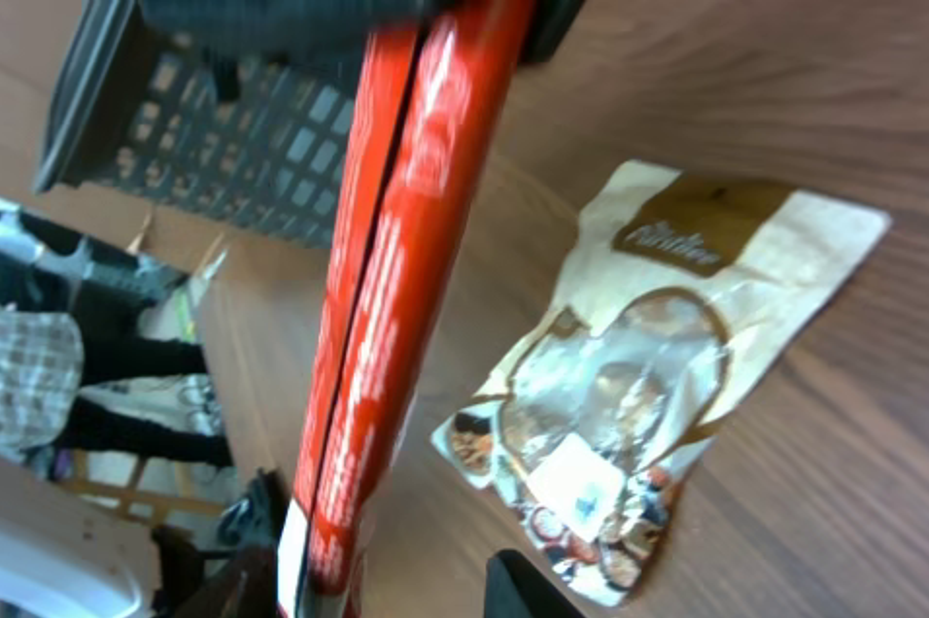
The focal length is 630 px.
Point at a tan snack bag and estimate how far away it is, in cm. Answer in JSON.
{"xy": [710, 261], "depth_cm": 31.3}
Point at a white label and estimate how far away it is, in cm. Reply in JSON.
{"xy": [576, 482], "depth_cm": 32.8}
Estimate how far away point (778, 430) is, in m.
0.289
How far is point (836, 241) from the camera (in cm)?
28.7
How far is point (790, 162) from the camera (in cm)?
31.9
